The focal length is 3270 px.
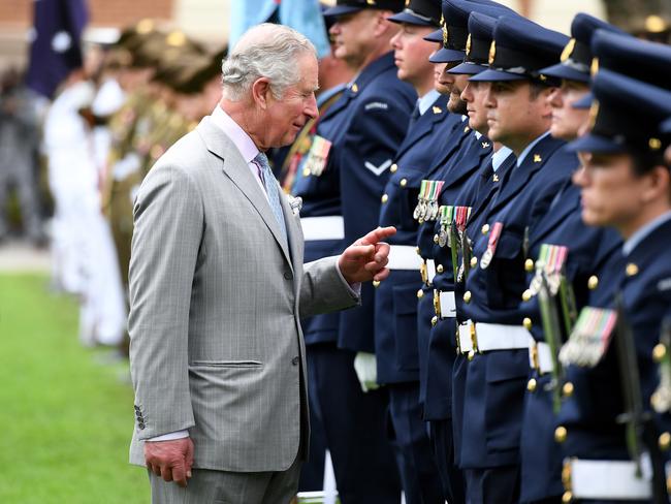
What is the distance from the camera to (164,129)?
24.4 metres

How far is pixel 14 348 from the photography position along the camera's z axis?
30.2 m

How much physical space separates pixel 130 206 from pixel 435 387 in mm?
14036

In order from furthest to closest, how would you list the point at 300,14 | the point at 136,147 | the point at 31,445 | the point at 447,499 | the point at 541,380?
the point at 136,147
the point at 31,445
the point at 300,14
the point at 447,499
the point at 541,380

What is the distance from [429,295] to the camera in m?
12.9

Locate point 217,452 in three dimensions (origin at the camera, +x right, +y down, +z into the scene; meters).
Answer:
(-0.38, 0.65, 10.64)

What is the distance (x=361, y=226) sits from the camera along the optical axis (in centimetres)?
1478

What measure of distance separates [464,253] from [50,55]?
24.0 m

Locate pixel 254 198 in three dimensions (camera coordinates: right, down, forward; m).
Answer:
(-0.27, -0.18, 10.89)

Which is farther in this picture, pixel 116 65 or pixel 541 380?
pixel 116 65

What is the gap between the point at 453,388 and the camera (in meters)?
11.6

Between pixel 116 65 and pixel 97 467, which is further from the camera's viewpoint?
pixel 116 65

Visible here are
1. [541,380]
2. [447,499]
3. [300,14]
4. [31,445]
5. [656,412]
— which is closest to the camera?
[656,412]

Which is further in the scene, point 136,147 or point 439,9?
point 136,147

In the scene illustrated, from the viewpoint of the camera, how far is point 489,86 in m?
11.0

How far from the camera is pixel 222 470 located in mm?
10664

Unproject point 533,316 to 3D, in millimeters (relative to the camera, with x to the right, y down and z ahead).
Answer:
(605, 197, 9992)

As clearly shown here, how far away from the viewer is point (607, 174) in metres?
8.52

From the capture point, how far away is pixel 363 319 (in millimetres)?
14680

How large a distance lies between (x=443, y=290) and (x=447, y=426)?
1.81 feet

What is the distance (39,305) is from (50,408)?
13807 millimetres

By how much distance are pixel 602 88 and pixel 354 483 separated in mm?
6668

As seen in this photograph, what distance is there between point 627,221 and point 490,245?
84.6 inches
